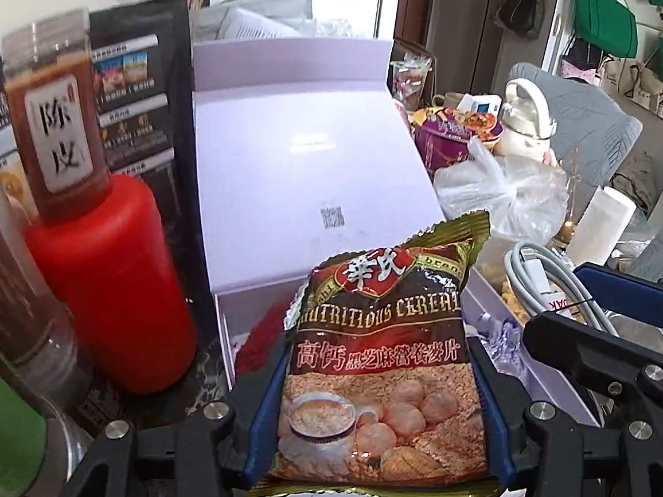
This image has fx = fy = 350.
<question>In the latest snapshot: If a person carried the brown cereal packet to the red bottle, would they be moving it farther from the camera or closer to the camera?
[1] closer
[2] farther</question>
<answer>[2] farther</answer>
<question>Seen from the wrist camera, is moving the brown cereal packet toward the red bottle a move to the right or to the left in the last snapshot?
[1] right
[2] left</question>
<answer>[2] left</answer>
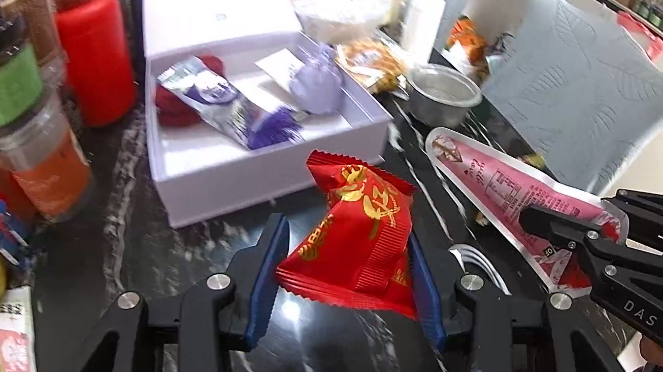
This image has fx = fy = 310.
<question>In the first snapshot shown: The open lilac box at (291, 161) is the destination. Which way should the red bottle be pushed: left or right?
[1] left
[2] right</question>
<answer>[2] right</answer>
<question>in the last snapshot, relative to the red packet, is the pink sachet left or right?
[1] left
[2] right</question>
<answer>[2] right</answer>
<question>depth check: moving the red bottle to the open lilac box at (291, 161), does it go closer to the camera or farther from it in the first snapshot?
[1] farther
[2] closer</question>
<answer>[1] farther</answer>
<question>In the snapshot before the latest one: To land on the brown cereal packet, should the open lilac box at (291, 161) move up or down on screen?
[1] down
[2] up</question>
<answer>[1] down</answer>
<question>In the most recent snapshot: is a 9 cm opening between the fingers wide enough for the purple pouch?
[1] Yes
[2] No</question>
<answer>[1] Yes</answer>
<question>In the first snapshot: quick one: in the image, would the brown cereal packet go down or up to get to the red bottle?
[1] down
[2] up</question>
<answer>[2] up</answer>
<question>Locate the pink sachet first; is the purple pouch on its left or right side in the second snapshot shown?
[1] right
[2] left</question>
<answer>[2] left</answer>
